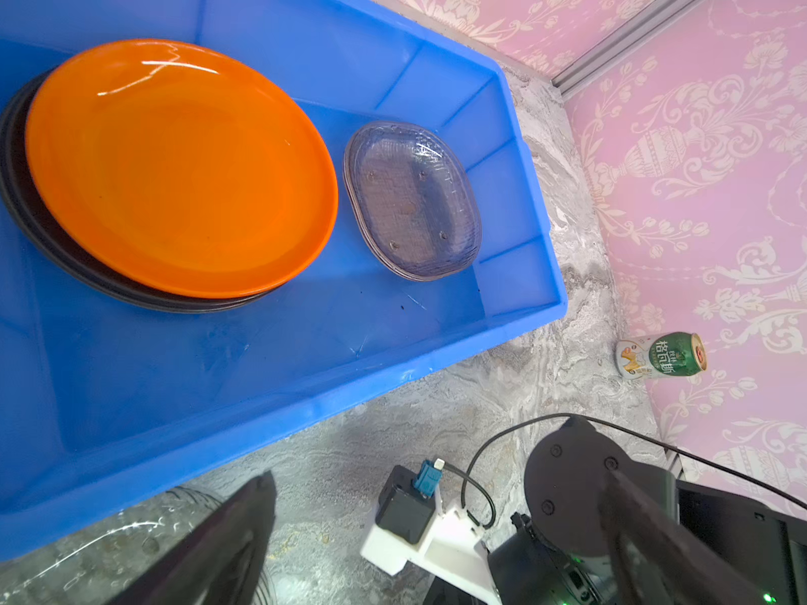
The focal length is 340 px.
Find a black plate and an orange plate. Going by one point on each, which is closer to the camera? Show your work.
Black plate: at (35, 231), depth: about 15.8 cm
Orange plate: at (181, 168), depth: about 20.3 cm
Compare the depths: 15.8 < 20.3
Answer: black plate
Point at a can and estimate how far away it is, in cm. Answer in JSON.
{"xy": [658, 356], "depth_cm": 52.6}
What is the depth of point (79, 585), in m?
0.17
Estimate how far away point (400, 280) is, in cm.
32.0
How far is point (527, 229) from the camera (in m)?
0.34
